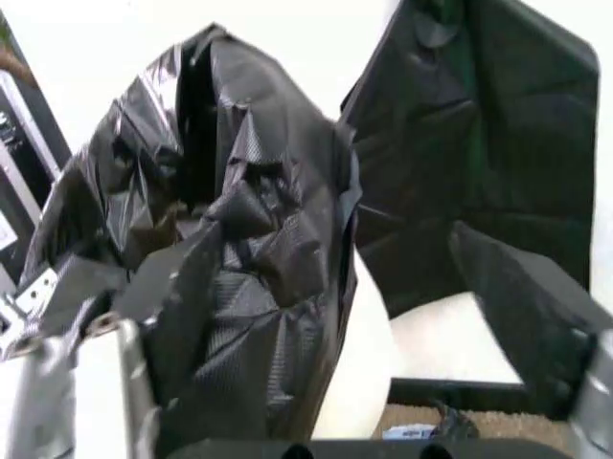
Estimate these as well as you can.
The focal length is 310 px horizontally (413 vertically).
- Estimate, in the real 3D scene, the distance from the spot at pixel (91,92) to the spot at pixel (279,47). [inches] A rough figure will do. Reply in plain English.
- The distance is about 16 inches.
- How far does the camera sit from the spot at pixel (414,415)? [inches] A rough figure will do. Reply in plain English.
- That's 24 inches.
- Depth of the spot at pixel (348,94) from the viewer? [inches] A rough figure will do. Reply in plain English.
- Its depth is about 18 inches.
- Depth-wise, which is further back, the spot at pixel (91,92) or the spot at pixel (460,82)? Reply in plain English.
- I'd go with the spot at pixel (91,92).
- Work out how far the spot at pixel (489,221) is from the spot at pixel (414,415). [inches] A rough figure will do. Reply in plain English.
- Just about 14 inches.
